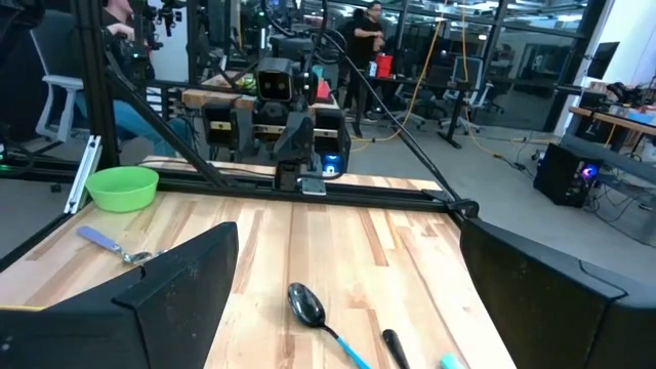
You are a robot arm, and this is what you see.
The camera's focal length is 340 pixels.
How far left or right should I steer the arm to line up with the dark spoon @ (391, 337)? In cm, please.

6.9 cm to the right

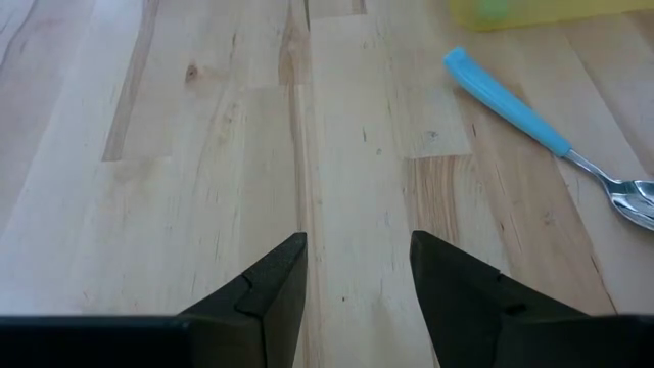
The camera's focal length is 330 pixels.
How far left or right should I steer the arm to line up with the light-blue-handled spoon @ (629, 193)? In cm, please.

13.8 cm to the right

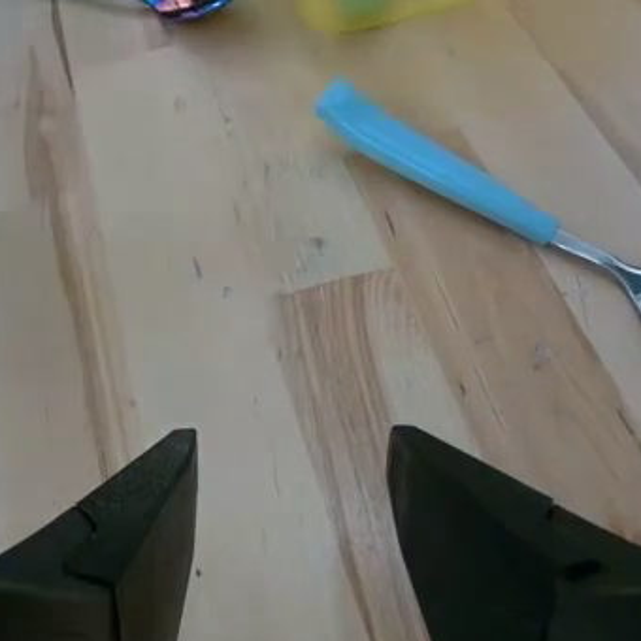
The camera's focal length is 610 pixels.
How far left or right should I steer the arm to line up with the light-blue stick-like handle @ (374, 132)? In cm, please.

3.4 cm to the right

